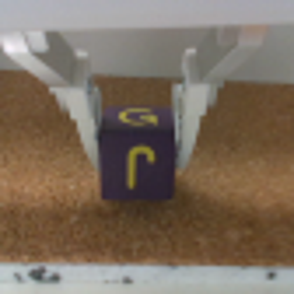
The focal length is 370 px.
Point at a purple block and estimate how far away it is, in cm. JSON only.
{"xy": [138, 148], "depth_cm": 18.5}
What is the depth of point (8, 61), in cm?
40.9
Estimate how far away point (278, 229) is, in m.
0.185
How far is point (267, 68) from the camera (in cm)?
43.1
